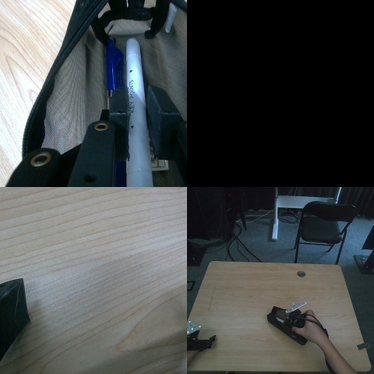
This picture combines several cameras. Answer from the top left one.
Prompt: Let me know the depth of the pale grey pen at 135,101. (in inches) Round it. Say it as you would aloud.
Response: four inches

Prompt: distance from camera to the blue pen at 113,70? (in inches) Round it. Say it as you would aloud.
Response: six inches

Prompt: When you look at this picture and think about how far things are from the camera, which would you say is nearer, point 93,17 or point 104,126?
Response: point 104,126

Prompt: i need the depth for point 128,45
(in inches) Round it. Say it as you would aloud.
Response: six inches

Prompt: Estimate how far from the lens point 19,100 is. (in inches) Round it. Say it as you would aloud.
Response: seven inches

